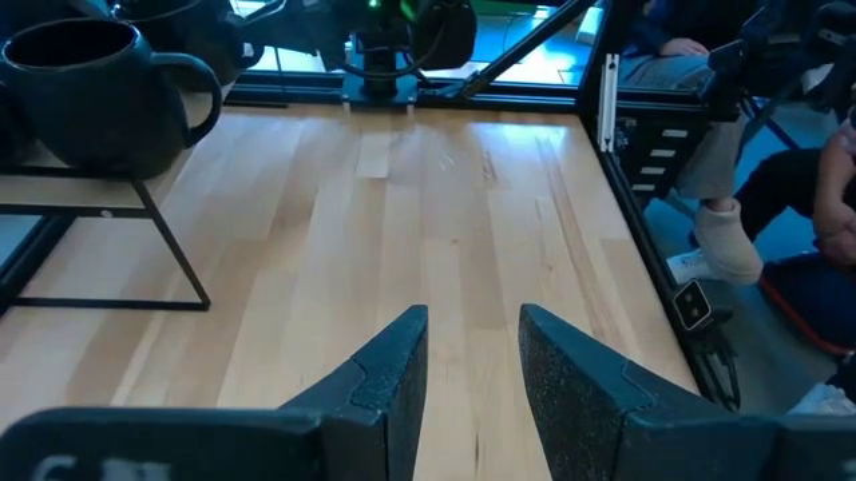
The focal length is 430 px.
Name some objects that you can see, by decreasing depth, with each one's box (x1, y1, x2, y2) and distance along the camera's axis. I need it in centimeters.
1. beige shoe: [694, 200, 764, 285], 120.1 cm
2. dark ceramic mug: [112, 0, 284, 91], 40.7 cm
3. dark ceramic mug: [0, 19, 222, 179], 30.2 cm

